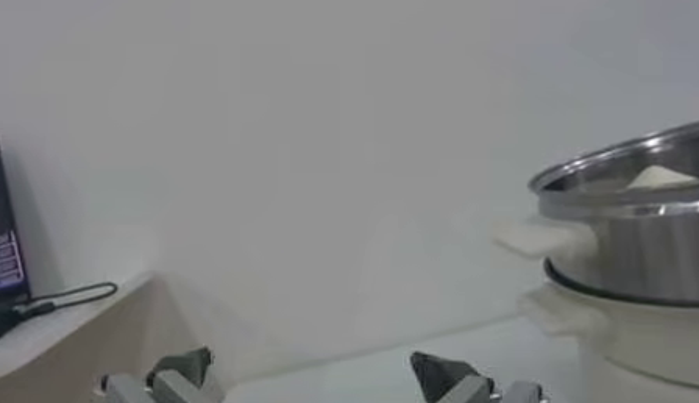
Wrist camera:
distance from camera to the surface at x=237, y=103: 28 inches
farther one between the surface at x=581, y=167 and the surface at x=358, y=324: The surface at x=358, y=324
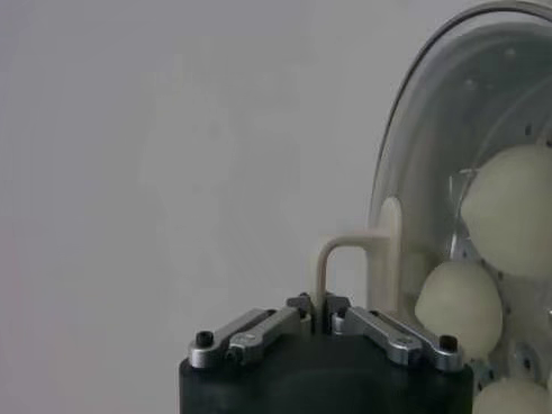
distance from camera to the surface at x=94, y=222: 20 inches
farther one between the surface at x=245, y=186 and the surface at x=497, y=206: The surface at x=245, y=186
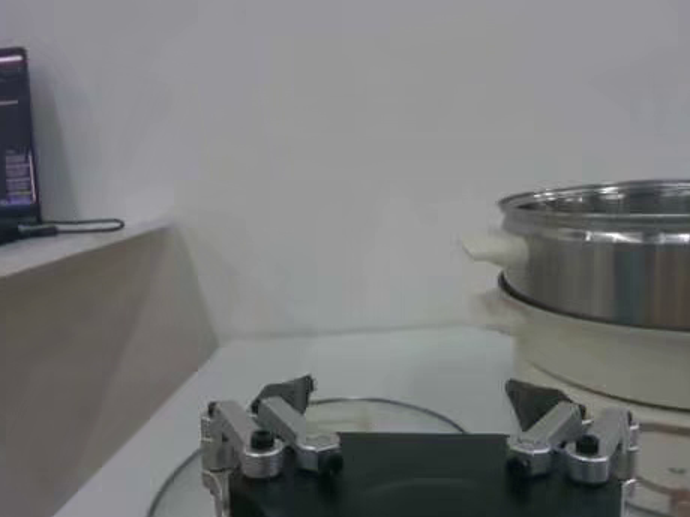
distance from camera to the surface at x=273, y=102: 29 inches
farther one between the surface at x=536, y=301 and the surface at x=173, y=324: The surface at x=173, y=324
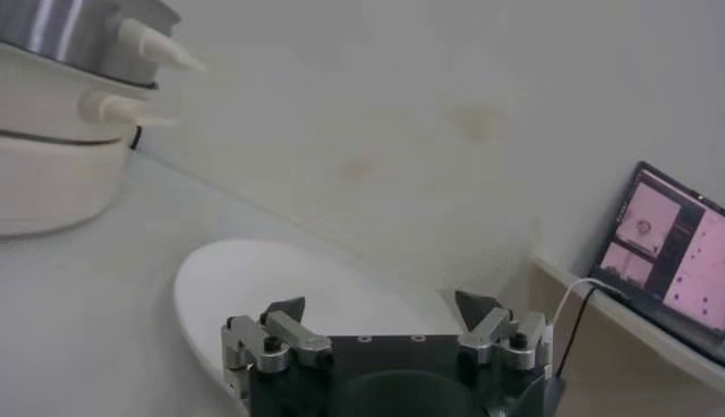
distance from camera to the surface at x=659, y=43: 26 inches
